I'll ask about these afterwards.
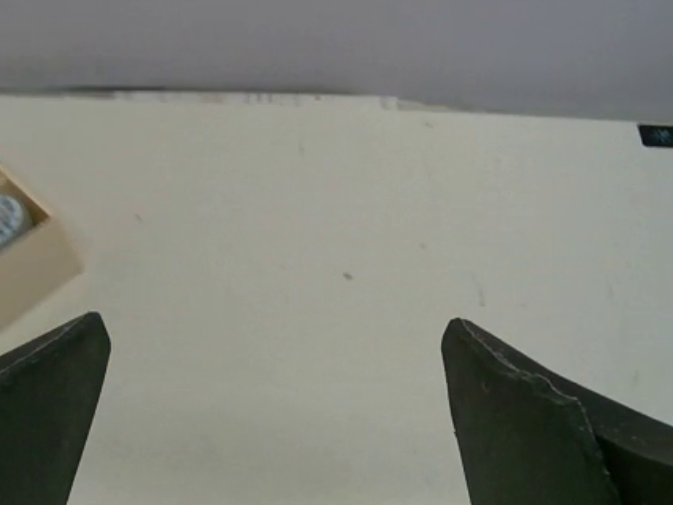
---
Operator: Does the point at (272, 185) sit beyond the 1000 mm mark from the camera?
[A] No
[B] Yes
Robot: [A]
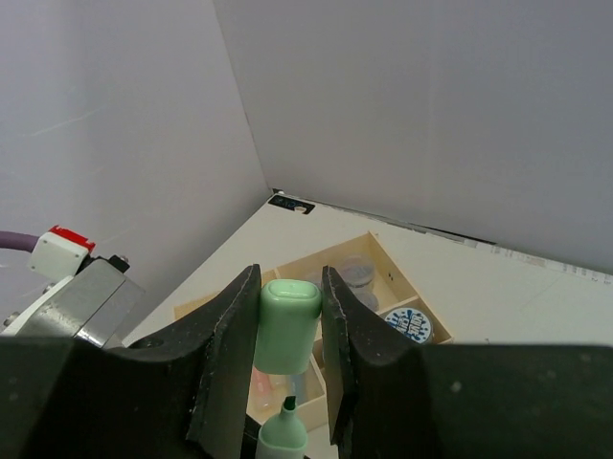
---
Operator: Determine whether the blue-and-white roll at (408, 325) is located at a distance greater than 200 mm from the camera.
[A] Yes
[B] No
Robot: [A]
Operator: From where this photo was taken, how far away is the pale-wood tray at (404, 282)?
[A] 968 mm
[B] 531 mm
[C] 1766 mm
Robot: [B]
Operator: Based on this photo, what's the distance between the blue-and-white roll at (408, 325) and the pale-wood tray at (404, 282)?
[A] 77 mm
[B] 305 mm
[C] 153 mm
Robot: [A]
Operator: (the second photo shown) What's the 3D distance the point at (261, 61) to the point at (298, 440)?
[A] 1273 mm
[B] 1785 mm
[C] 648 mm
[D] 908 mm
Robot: [C]
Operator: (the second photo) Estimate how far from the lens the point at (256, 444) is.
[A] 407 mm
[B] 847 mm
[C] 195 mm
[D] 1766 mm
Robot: [C]
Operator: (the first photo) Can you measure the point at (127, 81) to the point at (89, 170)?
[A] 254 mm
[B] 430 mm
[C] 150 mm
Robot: [C]
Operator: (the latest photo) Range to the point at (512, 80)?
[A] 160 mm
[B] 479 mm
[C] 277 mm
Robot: [B]
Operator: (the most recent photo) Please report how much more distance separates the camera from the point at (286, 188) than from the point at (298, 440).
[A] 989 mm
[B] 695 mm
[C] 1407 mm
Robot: [B]
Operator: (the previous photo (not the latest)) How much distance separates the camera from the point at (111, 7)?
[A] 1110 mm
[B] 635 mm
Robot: [B]
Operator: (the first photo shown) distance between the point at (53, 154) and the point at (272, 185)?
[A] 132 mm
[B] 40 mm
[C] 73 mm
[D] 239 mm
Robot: [D]
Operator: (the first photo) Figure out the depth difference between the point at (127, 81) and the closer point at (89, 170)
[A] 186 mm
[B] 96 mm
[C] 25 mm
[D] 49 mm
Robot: [B]
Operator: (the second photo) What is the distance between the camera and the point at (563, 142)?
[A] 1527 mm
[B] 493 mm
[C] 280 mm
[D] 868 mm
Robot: [B]
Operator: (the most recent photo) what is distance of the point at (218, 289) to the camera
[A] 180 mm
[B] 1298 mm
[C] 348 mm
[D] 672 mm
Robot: [D]
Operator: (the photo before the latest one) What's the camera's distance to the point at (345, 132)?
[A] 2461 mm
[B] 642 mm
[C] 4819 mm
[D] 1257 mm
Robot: [B]
